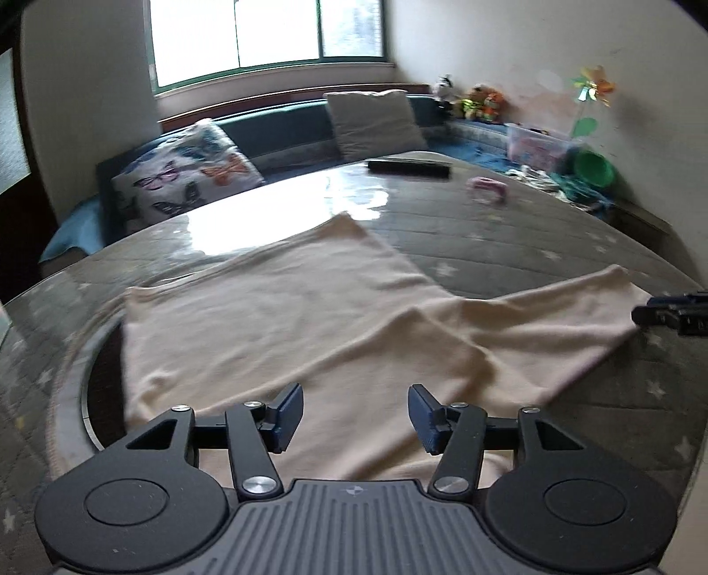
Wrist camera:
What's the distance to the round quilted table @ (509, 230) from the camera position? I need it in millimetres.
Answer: Around 391 mm.
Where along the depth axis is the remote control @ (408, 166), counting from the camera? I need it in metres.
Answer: About 0.577 m from the camera.
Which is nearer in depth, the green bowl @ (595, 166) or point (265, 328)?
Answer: Point (265, 328) is closest.
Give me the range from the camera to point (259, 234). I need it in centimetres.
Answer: I'd say 40.5 cm.
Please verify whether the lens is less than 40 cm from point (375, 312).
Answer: yes
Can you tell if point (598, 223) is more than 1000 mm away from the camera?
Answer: no
